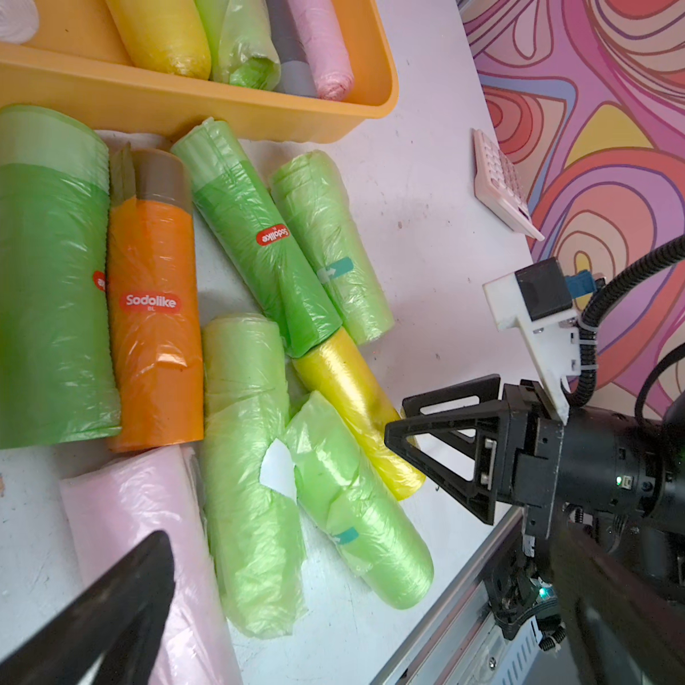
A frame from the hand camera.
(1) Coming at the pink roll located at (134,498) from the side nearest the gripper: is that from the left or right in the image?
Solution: right
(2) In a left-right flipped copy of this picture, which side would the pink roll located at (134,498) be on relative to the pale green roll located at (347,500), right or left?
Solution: right
